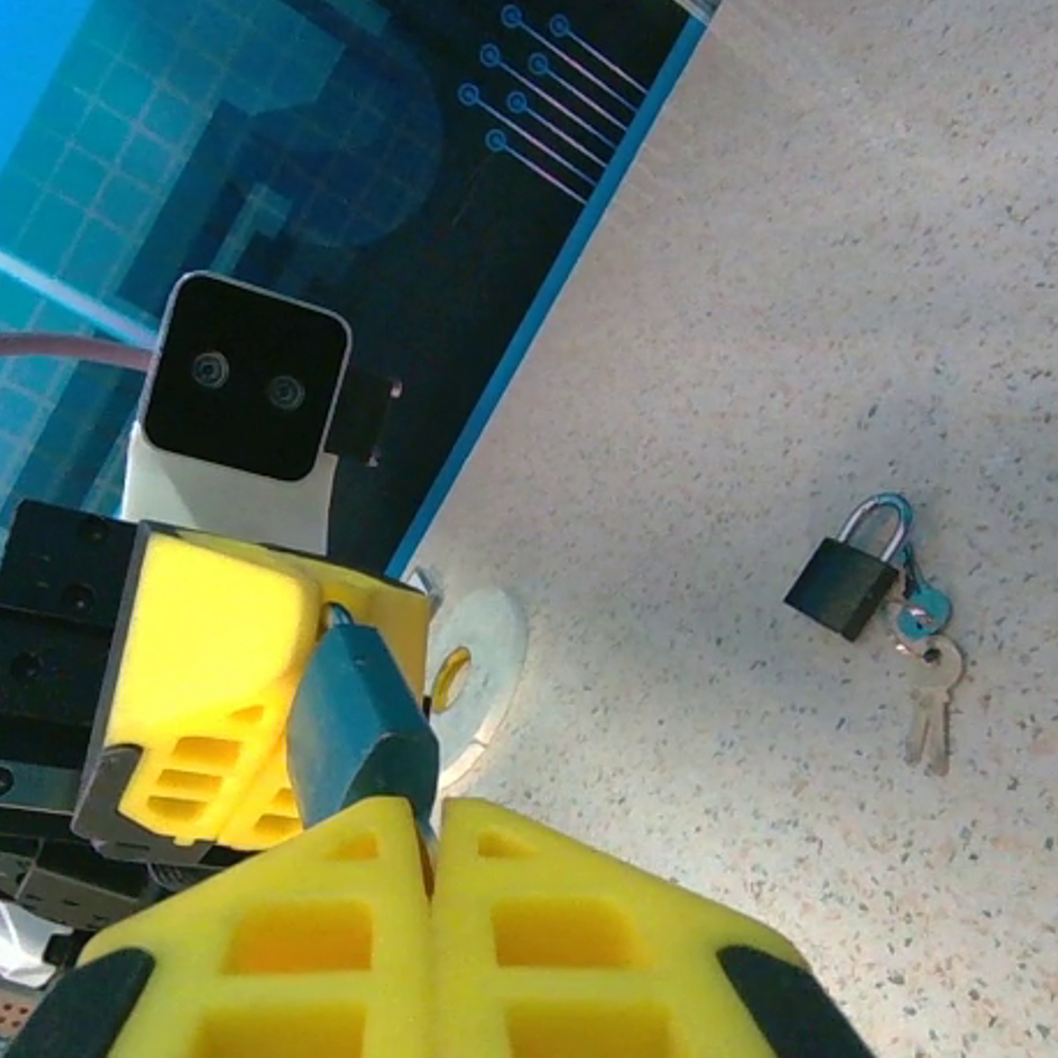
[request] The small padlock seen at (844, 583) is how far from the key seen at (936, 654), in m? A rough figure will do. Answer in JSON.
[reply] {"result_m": 0.04}
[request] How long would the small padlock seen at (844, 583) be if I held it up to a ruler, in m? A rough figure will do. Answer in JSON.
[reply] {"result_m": 0.05}
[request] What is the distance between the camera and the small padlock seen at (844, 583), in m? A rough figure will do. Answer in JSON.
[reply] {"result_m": 0.30}
